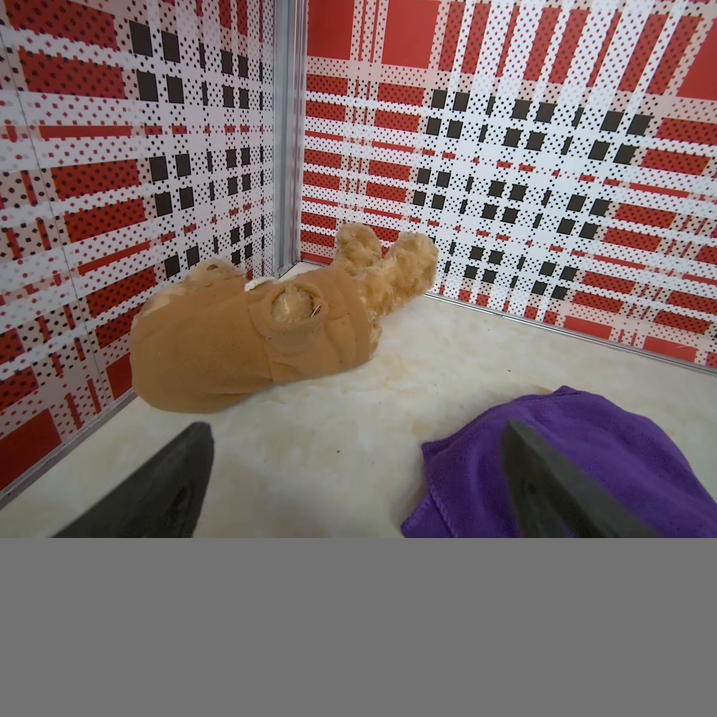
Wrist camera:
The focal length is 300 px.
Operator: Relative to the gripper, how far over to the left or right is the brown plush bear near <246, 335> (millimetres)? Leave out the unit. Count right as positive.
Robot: -84
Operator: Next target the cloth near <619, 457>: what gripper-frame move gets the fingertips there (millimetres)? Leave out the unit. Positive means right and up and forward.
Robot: [172, -102, 57]
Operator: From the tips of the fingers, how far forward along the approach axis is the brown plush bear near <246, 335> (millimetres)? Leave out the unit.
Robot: 130
